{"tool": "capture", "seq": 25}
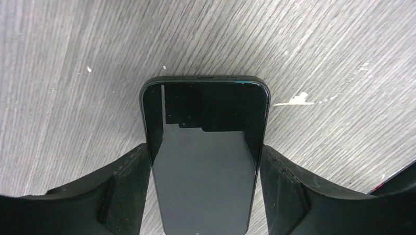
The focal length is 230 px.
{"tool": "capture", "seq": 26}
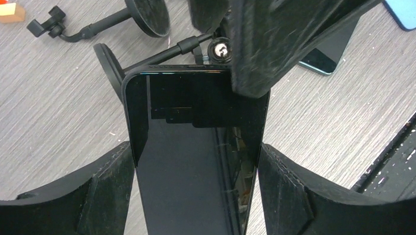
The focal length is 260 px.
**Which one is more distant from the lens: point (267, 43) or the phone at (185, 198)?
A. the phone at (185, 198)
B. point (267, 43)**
A

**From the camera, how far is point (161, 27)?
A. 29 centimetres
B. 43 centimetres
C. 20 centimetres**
B

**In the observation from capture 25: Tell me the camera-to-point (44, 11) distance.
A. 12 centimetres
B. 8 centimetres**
A

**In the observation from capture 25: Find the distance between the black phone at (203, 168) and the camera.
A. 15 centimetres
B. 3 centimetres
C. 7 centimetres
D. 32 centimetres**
A

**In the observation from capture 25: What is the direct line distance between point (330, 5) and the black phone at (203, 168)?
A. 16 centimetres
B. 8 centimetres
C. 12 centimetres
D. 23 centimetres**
C

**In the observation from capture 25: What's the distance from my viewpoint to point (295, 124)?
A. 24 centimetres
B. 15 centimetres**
B

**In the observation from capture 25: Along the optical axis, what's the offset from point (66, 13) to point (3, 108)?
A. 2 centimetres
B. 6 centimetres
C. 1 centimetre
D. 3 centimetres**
D

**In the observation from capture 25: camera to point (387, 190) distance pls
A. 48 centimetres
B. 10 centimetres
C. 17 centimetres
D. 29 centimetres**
C

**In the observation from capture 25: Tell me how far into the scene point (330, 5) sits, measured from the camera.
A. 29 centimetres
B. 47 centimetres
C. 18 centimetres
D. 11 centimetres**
D

